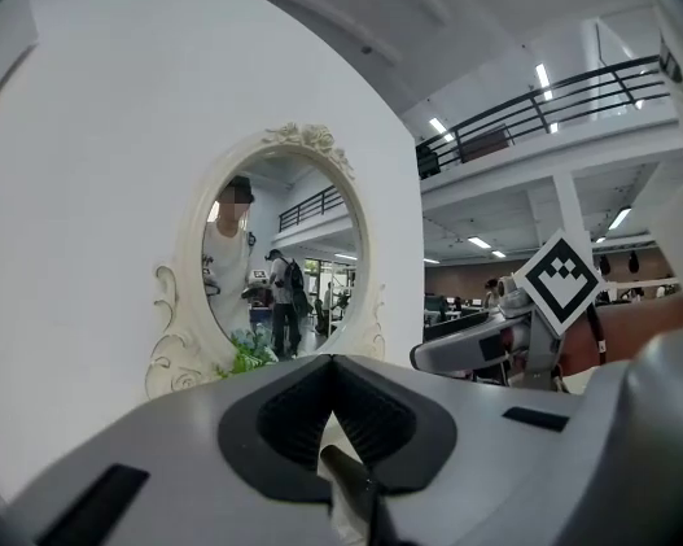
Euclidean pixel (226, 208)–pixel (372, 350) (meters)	0.585
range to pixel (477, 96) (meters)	2.887
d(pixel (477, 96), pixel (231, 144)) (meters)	5.558
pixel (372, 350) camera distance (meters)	0.623
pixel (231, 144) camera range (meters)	0.349
